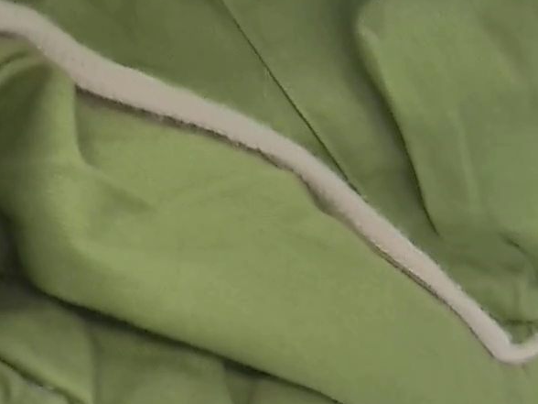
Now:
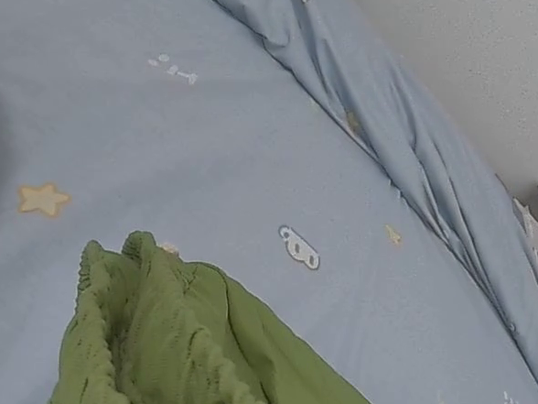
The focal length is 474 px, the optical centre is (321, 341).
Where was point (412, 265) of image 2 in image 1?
out of view
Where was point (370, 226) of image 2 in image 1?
out of view
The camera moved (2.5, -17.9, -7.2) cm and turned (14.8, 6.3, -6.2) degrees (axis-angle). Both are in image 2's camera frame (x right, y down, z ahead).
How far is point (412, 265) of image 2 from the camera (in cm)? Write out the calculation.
In image 1: out of view, so can't triangulate
Depth by eye: about 60.5 cm
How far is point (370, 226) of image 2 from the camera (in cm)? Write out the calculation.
In image 1: out of view, so can't triangulate
Depth by eye: about 56.9 cm
